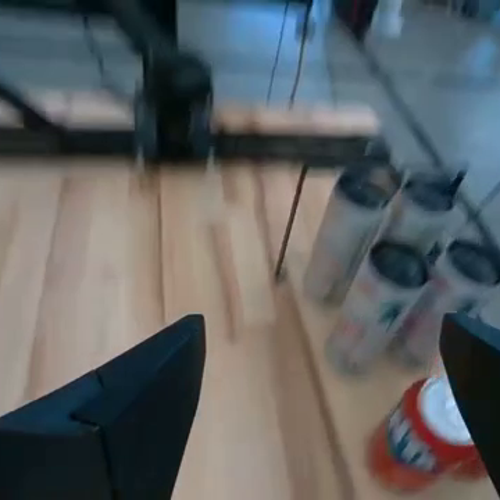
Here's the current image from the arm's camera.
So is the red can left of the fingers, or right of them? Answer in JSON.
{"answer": "right"}
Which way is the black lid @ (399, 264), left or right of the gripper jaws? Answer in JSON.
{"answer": "right"}
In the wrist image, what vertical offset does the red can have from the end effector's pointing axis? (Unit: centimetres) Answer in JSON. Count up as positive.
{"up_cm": -19.5}
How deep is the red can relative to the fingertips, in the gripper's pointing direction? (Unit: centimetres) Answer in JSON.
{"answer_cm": 16.5}
